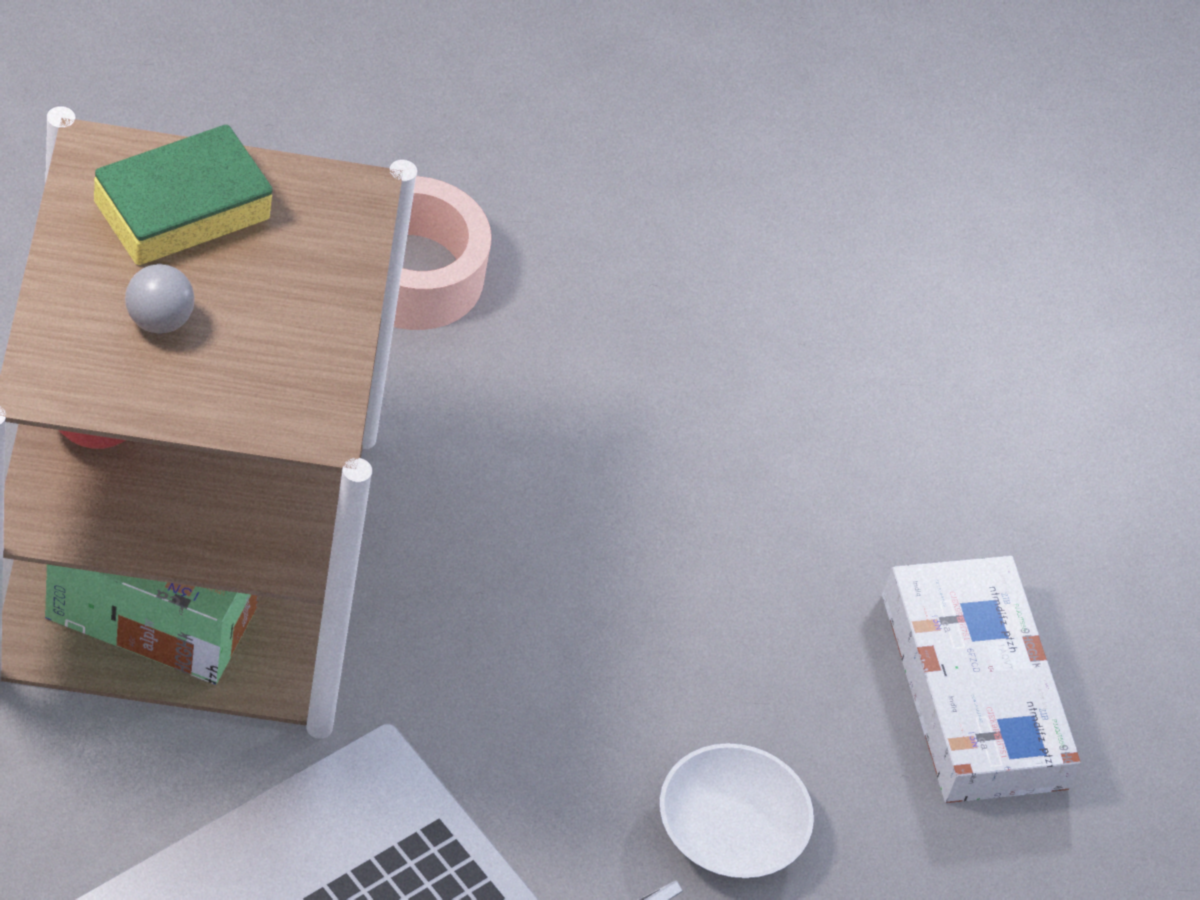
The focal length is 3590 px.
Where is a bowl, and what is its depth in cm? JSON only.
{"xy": [736, 810], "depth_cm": 243.1}
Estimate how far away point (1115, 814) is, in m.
2.478
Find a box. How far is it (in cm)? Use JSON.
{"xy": [980, 679], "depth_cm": 248.5}
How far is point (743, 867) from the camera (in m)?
2.400
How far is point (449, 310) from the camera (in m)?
2.643
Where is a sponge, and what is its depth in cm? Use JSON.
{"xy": [182, 194], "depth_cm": 227.2}
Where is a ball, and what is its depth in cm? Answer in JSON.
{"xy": [159, 298], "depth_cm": 220.9}
